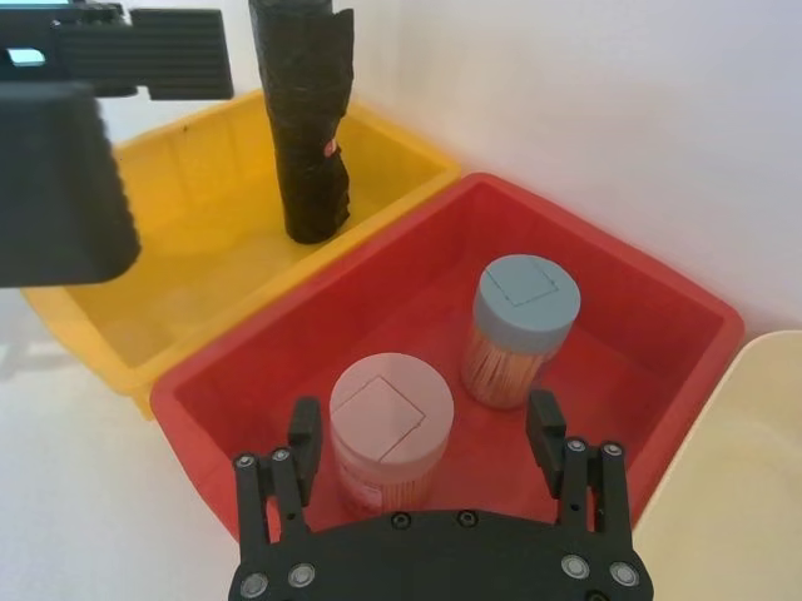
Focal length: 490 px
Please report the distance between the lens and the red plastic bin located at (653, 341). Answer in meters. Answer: It's roughly 0.297 meters from the lens.
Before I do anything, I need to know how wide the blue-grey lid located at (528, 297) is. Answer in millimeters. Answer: 46 millimeters wide.
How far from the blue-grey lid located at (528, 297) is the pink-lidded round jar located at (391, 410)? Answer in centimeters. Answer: Looks like 8.9 centimeters.
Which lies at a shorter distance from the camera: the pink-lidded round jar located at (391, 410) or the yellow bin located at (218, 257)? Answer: The pink-lidded round jar is closer to the camera.
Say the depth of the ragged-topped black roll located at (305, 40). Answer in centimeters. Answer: 25.4 centimeters from the camera.
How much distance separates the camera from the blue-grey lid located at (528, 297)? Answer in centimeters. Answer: Approximately 23.6 centimeters.
